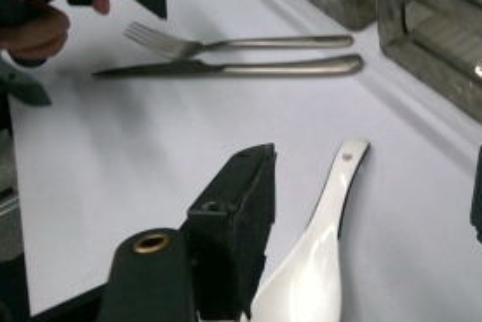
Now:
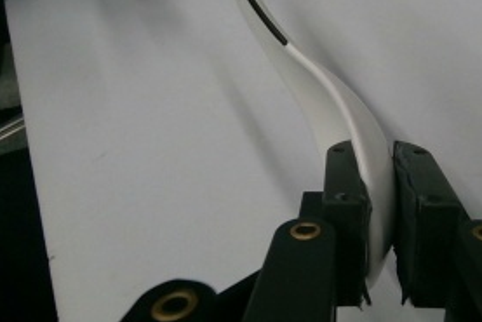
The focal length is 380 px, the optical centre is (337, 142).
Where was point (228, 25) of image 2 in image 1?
[198, 157]
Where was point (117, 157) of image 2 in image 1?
[102, 278]
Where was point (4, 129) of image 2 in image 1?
out of view
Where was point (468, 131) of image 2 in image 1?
[379, 250]
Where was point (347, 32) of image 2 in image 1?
[291, 164]
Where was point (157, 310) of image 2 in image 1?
on the gripper
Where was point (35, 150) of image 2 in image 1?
[32, 274]
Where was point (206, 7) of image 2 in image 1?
[181, 141]
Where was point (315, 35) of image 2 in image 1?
hidden
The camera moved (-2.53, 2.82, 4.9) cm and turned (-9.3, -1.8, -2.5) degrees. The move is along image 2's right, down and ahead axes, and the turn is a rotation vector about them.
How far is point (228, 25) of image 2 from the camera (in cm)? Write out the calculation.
Match in image 1: (198, 157)
Lens distortion: small
Without the rotation = (198, 157) rotated by (9.3, 1.8, 2.5) degrees = (211, 89)
Shift in y = 89 - 25 = 64 px
Pixels from centre = 89 - 142 = -53 px
Depth = (focal length · move down - pixels from centre · move ahead) / shift = (380 · 2.82 - (-53) · 4.9) / 64 = (1071.6 - (-259.7)) / 64 = 1331.3 / 64 = 20.8 cm
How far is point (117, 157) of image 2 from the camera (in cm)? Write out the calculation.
Match in image 1: (102, 278)
Lens distortion: small
Without the rotation = (102, 278) rotated by (9.3, 1.8, 2.5) degrees = (123, 201)
Shift in y = 201 - 157 = 44 px
Pixels from centre = 201 - 142 = 59 px
Depth = (focal length · move down - pixels from centre · move ahead) / shift = (380 · 2.82 - 59 · 4.9) / 44 = (1071.6 - 289.1) / 44 = 782.5 / 44 = 17.8 cm
